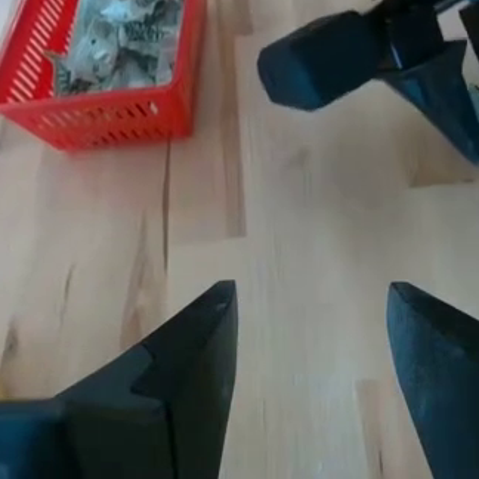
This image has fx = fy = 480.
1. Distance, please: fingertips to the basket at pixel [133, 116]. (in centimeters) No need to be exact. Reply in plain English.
The basket is 19 cm away.
